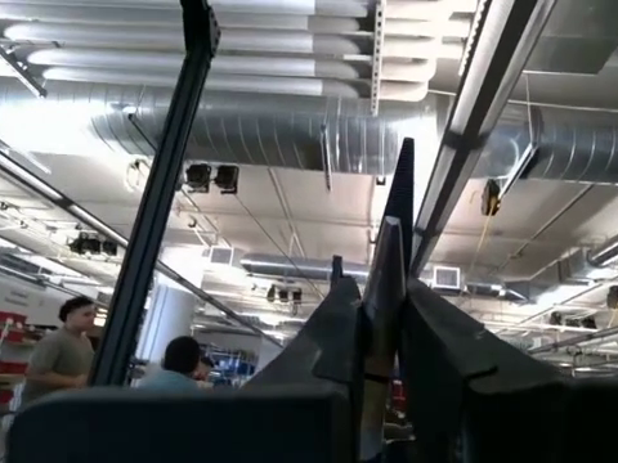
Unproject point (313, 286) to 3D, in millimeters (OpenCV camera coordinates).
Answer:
(51, 525, 4028)

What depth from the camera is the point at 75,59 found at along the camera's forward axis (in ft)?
4.966

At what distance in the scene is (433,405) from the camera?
0.074m

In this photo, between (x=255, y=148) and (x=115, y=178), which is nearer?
(x=255, y=148)

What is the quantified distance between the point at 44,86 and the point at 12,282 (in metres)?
3.226

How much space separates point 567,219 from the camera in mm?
2605

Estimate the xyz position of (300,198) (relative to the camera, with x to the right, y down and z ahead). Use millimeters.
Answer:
(-51, -222, 2809)

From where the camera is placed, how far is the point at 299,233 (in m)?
3.293

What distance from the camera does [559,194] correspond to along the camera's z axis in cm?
238.2

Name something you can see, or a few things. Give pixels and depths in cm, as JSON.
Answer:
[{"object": "point", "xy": [385, 290], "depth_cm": 8.8}]

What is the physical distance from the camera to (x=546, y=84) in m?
1.541

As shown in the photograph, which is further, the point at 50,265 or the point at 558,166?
the point at 50,265

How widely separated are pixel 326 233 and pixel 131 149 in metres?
1.792

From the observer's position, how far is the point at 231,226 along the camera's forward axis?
10.769ft

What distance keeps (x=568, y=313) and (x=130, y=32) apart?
3996mm

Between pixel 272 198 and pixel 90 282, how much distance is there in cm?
247.7

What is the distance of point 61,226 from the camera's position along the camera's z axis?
11.838 feet

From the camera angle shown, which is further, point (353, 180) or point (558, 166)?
point (353, 180)
